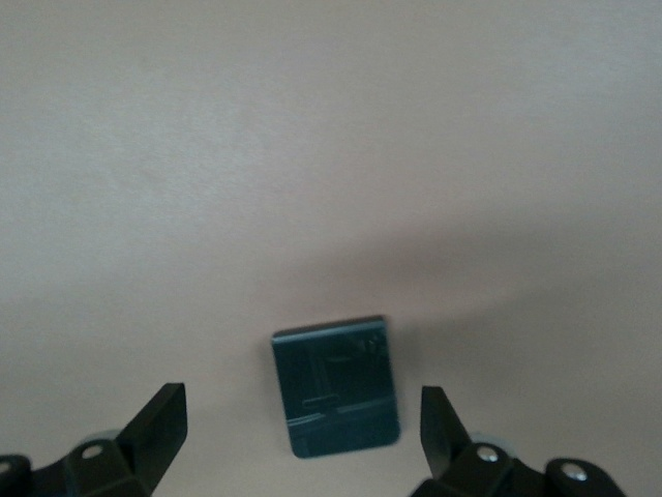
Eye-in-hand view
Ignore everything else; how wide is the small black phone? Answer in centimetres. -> The real width of the small black phone is roughly 7 cm.
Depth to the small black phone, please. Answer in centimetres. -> The depth of the small black phone is 25 cm.
